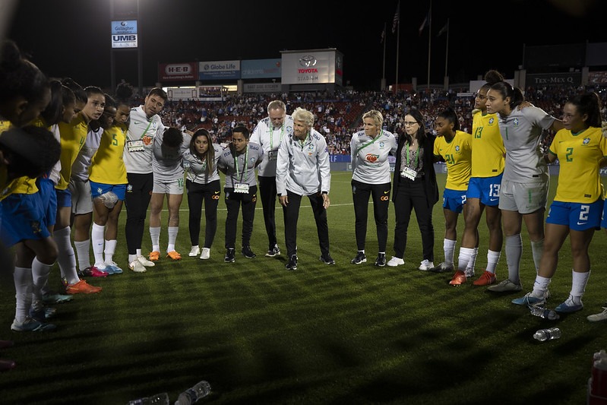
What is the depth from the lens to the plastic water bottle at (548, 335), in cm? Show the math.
Opposite edges: (532, 337), (561, 332)
Real size across the line of sight ≈ 23.1 cm
Apparent size = √((561 - 532)² + (337 - 332)²) = 29 px
Focal length ≈ 470 px
Distance from the camera = focal length · real size / apparent size = 470 · 23.1 / 29 = 374.4 cm
